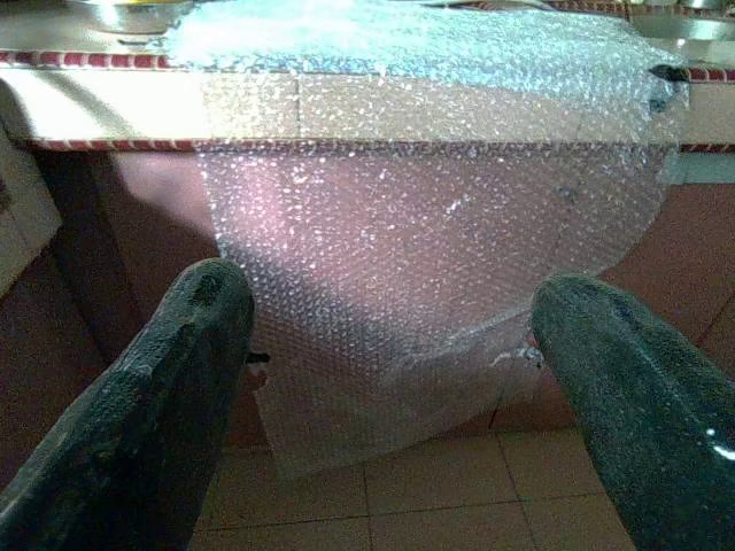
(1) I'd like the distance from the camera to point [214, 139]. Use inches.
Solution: about 16.5 inches
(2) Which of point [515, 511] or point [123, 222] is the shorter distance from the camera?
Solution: point [123, 222]
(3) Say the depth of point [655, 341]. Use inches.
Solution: about 2.8 inches
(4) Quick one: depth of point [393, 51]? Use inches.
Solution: about 15.5 inches
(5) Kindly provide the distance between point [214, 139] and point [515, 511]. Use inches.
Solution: about 30.7 inches
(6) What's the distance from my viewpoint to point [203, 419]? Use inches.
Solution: about 2.9 inches
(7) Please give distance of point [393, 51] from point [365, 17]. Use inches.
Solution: about 3.0 inches
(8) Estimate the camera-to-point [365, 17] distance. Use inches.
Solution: about 17.4 inches
